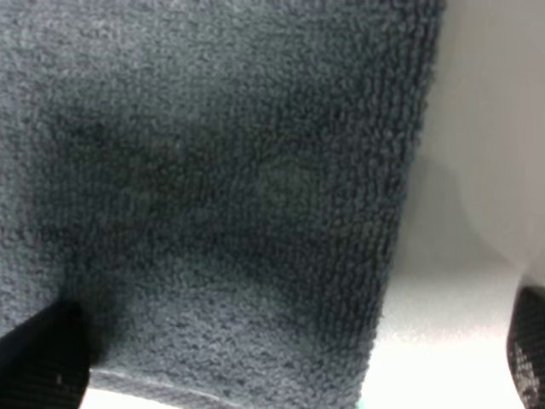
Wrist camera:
Operator: Length of the straight line joining pixel column 502, row 181 and the towel at column 212, row 187? Give it in cm.
Robot: 5.8
Operator: Give the depth of the towel at column 212, row 187 relative to the camera. Give it in cm.
Robot: 11.0
Operator: How far back from the lens is pixel column 447, row 109? Give it in cm.
Robot: 10.0
Operator: I want to know how far pixel column 301, row 190 is from pixel column 293, row 215. Give it in cm.
Robot: 0.6
Operator: whats closer to the camera pixel column 238, row 372 or pixel column 502, row 181
Robot: pixel column 502, row 181
